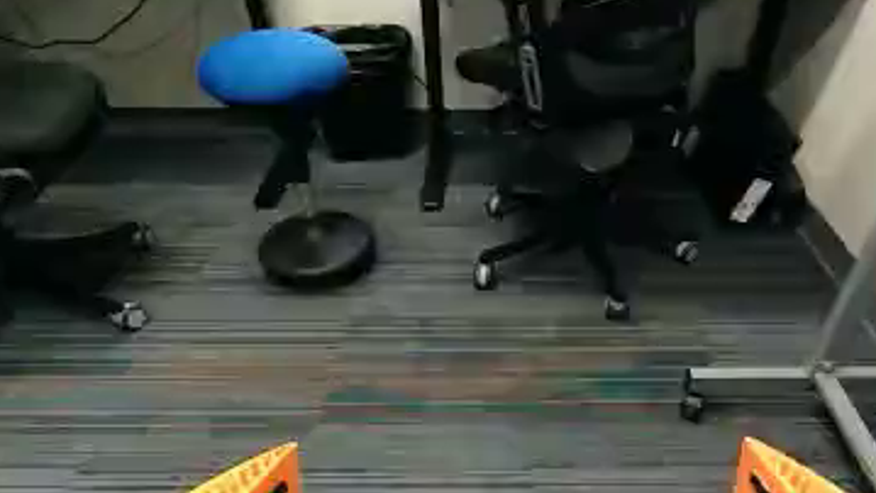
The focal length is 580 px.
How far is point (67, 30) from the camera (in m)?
2.091
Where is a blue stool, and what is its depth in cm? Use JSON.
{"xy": [279, 69], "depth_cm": 119.7}
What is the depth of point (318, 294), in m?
1.585
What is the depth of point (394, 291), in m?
1.596
